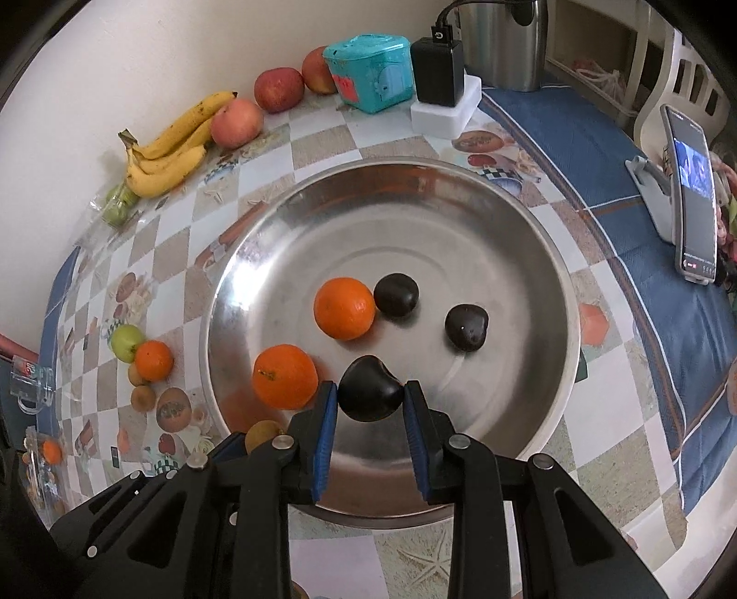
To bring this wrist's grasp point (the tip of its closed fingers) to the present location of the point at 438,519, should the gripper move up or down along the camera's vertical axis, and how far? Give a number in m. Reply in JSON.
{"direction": "down", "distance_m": 0.059}

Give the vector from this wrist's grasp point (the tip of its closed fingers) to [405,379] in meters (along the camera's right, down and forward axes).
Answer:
(0.022, 0.001, 0.035)

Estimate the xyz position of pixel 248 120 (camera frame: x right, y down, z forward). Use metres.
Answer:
(-0.146, -0.241, 0.262)

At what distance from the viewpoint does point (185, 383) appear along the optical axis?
19.8 centimetres

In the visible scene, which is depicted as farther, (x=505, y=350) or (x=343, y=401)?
(x=505, y=350)

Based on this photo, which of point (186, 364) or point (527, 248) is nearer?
point (527, 248)

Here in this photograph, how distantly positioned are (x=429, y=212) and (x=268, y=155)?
0.204m

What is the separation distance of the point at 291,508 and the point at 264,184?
0.284 meters

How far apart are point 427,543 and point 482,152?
304mm

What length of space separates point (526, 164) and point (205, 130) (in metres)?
0.408

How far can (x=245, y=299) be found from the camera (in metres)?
0.193

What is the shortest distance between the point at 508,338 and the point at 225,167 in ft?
1.158

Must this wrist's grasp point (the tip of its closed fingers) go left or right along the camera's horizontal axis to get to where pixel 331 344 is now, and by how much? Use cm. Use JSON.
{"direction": "left", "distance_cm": 2.4}

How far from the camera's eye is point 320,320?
161 mm

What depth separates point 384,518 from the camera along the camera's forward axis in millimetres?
111

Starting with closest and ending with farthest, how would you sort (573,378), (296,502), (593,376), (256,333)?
(296,502)
(573,378)
(593,376)
(256,333)

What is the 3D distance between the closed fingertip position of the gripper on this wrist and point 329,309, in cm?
5.3

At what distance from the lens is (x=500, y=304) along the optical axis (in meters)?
0.164

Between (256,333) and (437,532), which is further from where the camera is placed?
(256,333)

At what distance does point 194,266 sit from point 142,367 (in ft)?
0.362

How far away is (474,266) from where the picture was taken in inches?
6.95

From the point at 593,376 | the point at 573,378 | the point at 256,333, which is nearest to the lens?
the point at 573,378

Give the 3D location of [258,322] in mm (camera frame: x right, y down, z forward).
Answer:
(-79, 4, 196)

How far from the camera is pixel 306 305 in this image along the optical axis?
0.195m

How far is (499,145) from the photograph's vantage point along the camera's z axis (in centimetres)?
21.1

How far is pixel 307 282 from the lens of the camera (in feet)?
0.659

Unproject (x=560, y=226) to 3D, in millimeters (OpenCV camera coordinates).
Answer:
(149, -70, 172)
